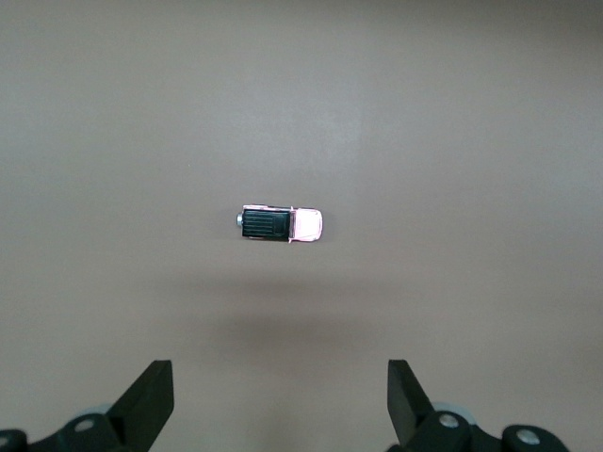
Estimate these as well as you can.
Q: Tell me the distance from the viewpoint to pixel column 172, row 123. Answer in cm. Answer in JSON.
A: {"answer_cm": 57.1}
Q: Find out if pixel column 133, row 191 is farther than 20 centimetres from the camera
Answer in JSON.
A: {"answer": true}
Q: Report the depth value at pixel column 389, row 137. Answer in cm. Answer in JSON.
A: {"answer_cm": 57.9}
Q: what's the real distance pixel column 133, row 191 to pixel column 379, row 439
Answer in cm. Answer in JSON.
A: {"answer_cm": 59.3}
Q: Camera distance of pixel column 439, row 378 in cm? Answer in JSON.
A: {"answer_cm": 62.4}
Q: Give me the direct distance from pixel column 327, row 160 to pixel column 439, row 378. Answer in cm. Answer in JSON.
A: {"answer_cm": 41.7}
